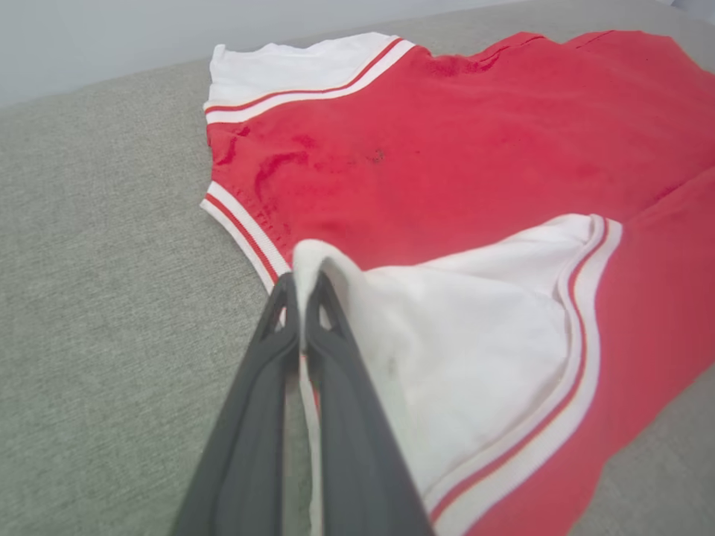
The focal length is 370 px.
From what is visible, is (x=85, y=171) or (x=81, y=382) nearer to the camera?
(x=81, y=382)

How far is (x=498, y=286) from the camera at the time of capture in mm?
166

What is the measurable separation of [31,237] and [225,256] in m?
0.10

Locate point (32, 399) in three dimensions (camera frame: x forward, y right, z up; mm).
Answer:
(126, -124, -51)

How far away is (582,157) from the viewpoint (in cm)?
23.7

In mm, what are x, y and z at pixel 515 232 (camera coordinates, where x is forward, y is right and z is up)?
(197, 82, 18)

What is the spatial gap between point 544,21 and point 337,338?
17.32 inches

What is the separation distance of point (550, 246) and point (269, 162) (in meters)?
0.15

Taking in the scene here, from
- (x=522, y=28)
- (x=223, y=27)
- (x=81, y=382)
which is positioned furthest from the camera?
(x=223, y=27)

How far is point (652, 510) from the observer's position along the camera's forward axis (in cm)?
14.3

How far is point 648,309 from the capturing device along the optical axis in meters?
0.18

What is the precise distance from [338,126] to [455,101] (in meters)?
0.09

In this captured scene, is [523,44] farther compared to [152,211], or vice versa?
[523,44]

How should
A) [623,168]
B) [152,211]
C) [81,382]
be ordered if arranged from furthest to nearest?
1. [623,168]
2. [152,211]
3. [81,382]

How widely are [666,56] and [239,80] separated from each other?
37.1 centimetres

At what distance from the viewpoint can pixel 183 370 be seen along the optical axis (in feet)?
0.46

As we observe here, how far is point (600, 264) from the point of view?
0.19 meters

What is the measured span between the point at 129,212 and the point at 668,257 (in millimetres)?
286

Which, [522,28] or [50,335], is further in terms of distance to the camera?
[522,28]

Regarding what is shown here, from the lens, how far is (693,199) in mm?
231

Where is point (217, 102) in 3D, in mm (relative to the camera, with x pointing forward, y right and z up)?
(233, -93, 111)

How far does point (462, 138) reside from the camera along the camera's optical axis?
0.24 m

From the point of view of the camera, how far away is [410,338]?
0.15 m
